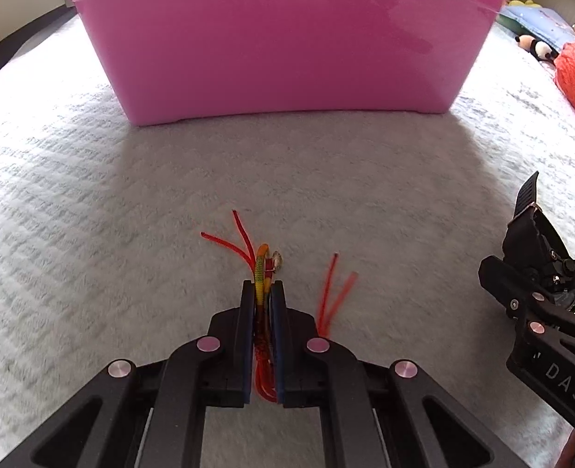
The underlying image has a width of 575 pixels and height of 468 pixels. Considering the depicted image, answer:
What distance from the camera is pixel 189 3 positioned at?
115 mm

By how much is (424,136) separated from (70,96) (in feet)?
1.200

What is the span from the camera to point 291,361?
0.073 m

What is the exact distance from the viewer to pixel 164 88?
6.62 inches

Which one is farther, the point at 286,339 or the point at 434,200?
the point at 434,200

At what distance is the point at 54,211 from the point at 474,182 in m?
0.307

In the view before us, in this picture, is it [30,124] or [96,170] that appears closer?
[96,170]

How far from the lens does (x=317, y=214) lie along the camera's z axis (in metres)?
0.159

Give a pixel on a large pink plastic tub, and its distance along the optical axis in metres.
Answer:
[290, 13], 0.132 metres

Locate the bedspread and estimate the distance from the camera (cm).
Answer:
(76, 208), 15.2 cm

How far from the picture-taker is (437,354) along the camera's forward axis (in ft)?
0.395

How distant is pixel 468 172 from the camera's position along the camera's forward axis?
185 mm

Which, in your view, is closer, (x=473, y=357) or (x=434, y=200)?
(x=473, y=357)

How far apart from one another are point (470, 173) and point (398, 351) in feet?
0.488

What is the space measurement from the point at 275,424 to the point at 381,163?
16.5 cm

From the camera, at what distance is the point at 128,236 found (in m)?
0.145

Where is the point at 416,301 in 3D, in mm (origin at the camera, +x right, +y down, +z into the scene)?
(68, 35, 135)

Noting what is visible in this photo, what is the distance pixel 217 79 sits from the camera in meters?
0.170

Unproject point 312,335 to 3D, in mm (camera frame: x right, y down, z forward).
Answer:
(8, 32, 85)
